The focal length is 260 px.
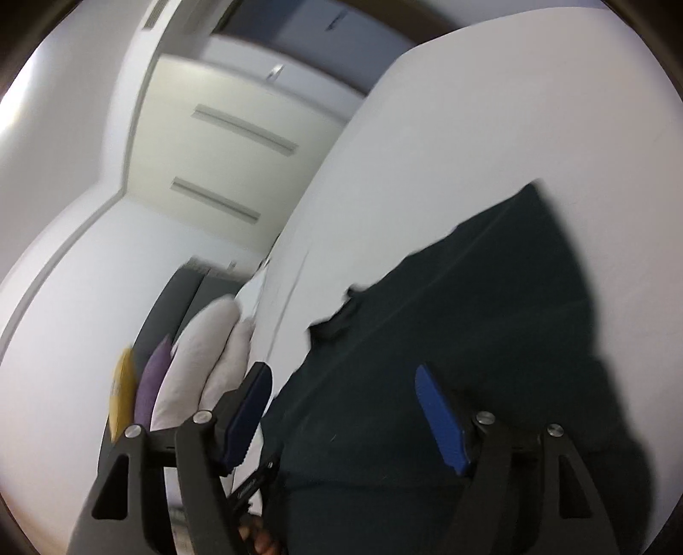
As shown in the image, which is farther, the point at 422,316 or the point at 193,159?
the point at 193,159

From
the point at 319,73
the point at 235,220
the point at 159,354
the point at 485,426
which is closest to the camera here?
the point at 485,426

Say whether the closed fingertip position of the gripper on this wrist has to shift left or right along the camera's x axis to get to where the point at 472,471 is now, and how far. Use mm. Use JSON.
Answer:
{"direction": "right", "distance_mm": 35}

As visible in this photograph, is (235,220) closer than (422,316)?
No

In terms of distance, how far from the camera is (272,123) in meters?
1.826

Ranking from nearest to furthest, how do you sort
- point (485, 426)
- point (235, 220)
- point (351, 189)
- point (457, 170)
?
1. point (485, 426)
2. point (457, 170)
3. point (351, 189)
4. point (235, 220)

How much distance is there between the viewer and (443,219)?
21.0 centimetres

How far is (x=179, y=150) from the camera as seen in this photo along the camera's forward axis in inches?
74.95

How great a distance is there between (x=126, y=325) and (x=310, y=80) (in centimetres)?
263.3

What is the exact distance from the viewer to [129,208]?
214.5cm

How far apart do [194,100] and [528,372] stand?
8.810ft

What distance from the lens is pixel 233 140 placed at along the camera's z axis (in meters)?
1.900

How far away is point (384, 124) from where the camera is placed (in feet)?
1.648

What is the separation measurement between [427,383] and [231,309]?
3.741ft

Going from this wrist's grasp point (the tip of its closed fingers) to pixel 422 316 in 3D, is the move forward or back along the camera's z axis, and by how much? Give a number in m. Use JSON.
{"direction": "forward", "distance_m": 0.050}

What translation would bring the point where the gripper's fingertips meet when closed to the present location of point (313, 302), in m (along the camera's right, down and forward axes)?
(-0.050, -0.021, 0.339)

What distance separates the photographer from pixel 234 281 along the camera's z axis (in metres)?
2.078

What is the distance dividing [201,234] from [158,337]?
4.726 feet

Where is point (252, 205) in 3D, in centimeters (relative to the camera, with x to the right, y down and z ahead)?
(-87.2, -86.9, 237.9)

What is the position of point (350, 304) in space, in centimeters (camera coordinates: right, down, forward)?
(1.2, 1.2, 30.4)

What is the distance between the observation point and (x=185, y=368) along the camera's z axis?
79.3 centimetres

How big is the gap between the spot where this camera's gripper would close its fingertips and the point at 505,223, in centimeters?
12.9

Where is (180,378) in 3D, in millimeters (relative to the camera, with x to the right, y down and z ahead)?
(-561, 295, 758)

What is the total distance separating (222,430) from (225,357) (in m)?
0.997

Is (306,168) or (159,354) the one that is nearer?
(159,354)

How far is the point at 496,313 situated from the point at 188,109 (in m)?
2.695

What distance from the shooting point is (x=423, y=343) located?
172 millimetres
